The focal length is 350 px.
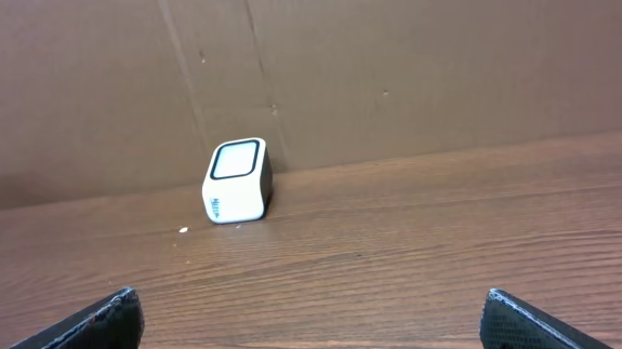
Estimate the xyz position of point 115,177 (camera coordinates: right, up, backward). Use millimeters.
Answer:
(-410, -7, -729)

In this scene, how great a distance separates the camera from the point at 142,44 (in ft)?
1.99

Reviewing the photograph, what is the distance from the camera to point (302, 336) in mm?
315

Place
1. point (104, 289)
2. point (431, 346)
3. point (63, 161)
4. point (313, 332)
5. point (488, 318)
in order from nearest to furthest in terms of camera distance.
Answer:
1. point (488, 318)
2. point (431, 346)
3. point (313, 332)
4. point (104, 289)
5. point (63, 161)

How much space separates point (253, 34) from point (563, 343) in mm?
593

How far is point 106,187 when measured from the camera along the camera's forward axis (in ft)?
2.44

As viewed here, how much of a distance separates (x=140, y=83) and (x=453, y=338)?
0.63m

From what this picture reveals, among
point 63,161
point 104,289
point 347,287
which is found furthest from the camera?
point 63,161

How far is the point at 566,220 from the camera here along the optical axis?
1.281ft

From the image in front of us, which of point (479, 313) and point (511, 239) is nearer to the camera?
point (479, 313)

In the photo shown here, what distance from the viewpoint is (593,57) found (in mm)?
528

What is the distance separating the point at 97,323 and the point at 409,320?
28.7 cm

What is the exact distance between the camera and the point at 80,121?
68.5 cm

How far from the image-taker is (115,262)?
49.4cm

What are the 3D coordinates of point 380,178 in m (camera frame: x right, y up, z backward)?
(0.113, -0.007, -0.572)

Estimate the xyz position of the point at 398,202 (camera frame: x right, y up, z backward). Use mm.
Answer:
(124, -40, -495)

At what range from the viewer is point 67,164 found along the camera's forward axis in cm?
73.2

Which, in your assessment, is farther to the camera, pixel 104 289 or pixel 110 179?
pixel 110 179

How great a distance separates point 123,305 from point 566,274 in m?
0.37

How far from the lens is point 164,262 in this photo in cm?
46.9

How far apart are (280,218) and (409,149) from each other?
0.27 metres

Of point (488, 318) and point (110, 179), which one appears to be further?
point (110, 179)

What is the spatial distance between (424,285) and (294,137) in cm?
37.6
